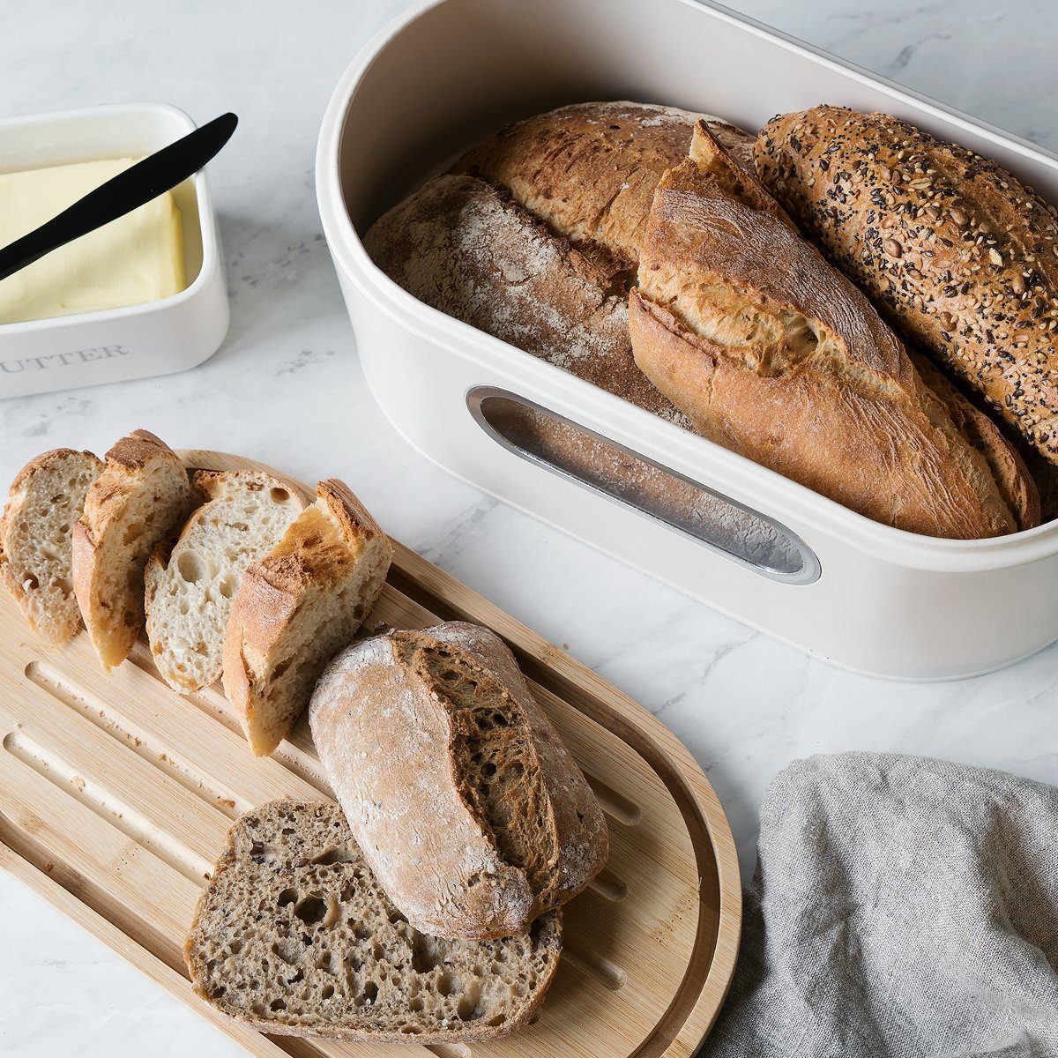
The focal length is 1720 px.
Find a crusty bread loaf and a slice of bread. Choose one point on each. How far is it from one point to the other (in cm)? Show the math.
Crusty bread loaf: pixel (794, 361), depth: about 59.6 cm
Slice of bread: pixel (346, 943), depth: about 62.0 cm
Difference across the image: about 26.1 cm
Depth difference = 62.0 - 59.6 = 2.4 cm
Total distance = sqrt(difference across the image^2 + depth difference^2) = sqrt(26.1^2 + 2.4^2) = 26.2 cm
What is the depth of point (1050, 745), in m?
0.670
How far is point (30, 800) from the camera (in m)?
0.655
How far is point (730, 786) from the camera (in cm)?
67.1
